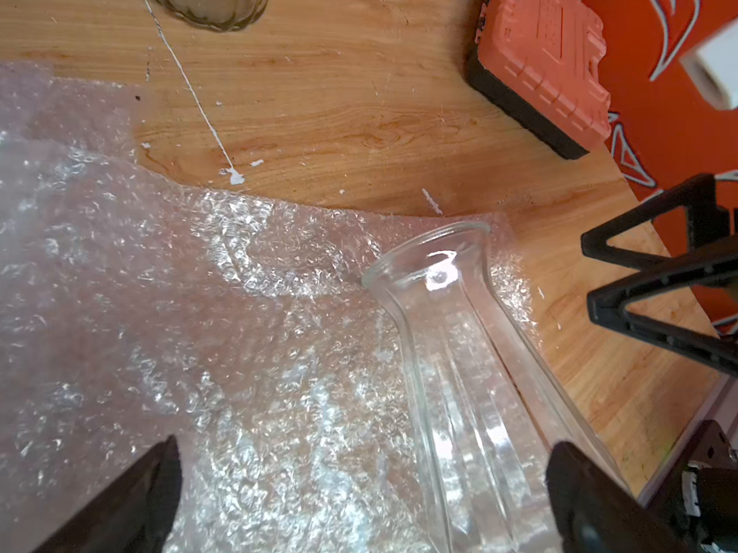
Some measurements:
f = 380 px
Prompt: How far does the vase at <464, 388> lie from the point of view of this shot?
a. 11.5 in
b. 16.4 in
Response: a.

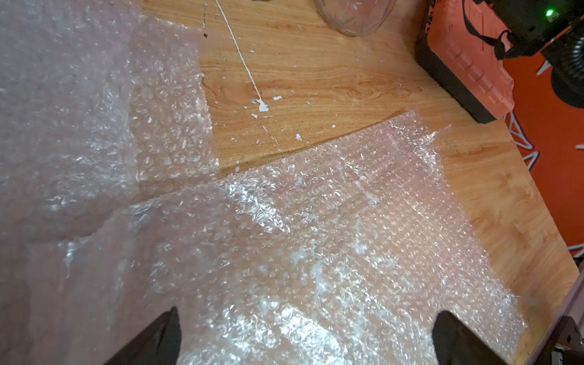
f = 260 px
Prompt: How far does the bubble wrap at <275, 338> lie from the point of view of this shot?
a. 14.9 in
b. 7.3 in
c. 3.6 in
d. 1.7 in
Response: b.

